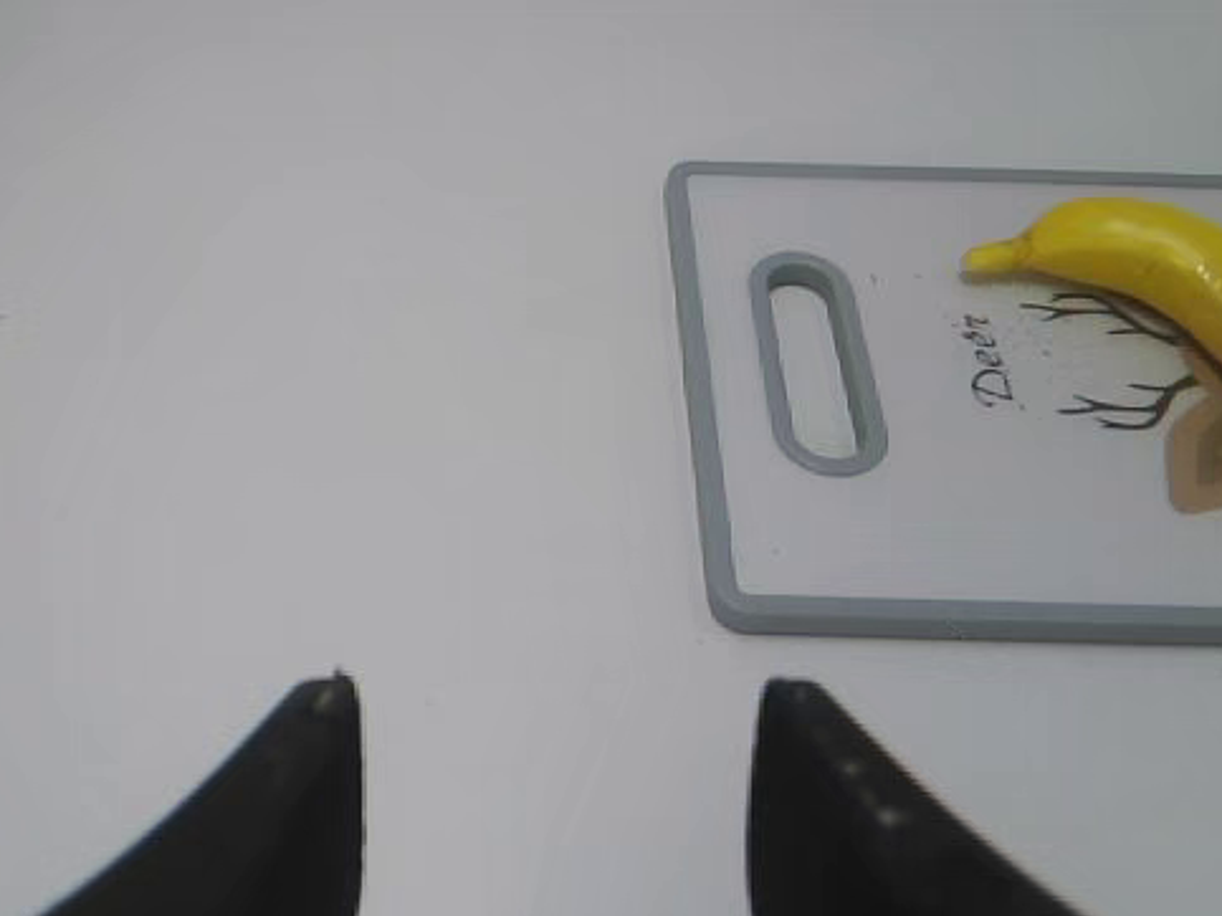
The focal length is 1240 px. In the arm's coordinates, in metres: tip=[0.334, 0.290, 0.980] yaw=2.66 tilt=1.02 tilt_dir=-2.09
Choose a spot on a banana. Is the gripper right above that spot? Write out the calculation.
Banana: at (1180, 264)
Where the gripper would land: below the image
Offset right in the image: about 0.243 m
Offset up in the image: about 0.285 m
Image right, in the arm's axes = (cos(yaw), sin(yaw)) = (cos(2.66), sin(2.66)) = (-0.886, 0.463)
Image up, in the arm's axes = (-sin(yaw), cos(yaw)) = (-0.463, -0.886)
Move = offset right * image right + offset up * image up = 0.243 * (-0.886, 0.463) + 0.285 * (-0.463, -0.886) = (-0.347, -0.140) m
Goal = tip + move = (0.334, 0.290) + (-0.347, -0.140) = (-0.013, 0.150) m
Length of the move = sqrt((-0.347)^2 + (-0.140)^2) = 0.374 m
Lined up (within 0.02 m)? 0.374 >= 0.02, so no
